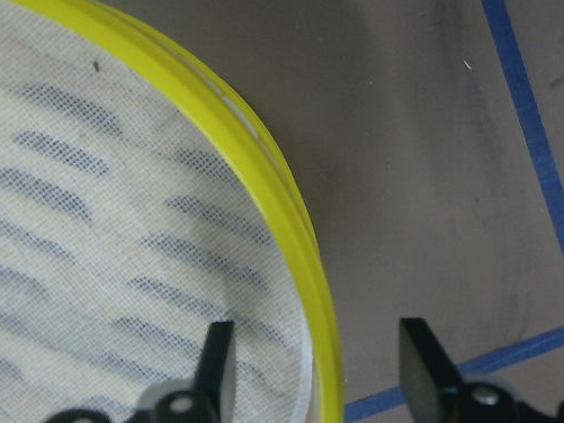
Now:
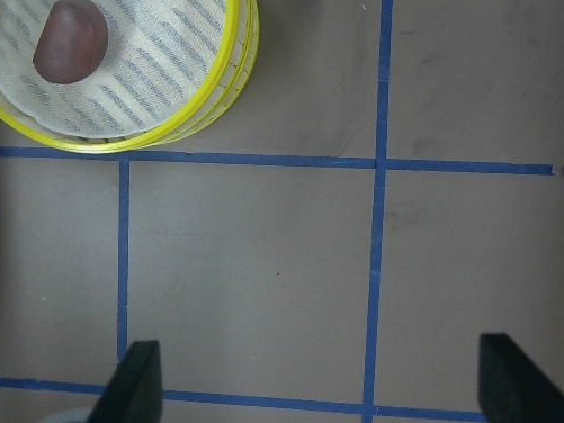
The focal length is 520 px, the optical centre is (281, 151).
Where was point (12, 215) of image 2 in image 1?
out of view
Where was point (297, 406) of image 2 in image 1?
out of view
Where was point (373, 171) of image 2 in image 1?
out of view
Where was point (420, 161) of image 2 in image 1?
out of view
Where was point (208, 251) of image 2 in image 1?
out of view
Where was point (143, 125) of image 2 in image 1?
out of view
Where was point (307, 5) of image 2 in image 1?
[363, 100]
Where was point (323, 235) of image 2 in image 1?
out of view
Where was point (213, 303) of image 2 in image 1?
out of view
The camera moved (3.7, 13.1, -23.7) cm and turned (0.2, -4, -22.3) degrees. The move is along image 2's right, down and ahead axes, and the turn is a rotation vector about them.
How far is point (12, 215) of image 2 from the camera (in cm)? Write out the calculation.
In image 1: out of view, so can't triangulate
Estimated depth ≈ 51.7 cm
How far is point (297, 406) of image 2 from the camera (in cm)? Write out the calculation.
In image 1: out of view, so can't triangulate
Estimated depth ≈ 50.7 cm
